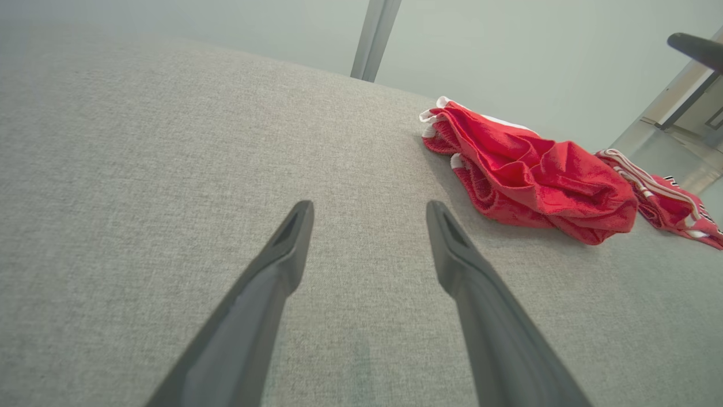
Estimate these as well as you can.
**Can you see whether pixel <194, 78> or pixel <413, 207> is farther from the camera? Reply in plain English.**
Given pixel <194, 78> and pixel <413, 207>, the farther one from the lens is pixel <194, 78>.

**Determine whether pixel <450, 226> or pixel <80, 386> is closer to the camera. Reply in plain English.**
When pixel <450, 226> and pixel <80, 386> are compared by distance to the camera, the closer is pixel <450, 226>.

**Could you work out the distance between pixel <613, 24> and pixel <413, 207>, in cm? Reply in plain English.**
The estimated distance from pixel <413, 207> to pixel <613, 24> is 93.5 centimeters.

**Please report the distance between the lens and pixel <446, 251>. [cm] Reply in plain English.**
Pixel <446, 251> sits 8.1 centimeters from the camera.

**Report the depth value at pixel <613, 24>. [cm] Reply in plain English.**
Seen from the camera, pixel <613, 24> lies at a depth of 70.2 centimeters.

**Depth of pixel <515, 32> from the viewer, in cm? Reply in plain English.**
The camera's distance to pixel <515, 32> comes out to 69.8 centimeters.

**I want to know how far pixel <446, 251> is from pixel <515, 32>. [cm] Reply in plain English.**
Straight-line distance, pixel <446, 251> to pixel <515, 32>: 85.9 centimeters.

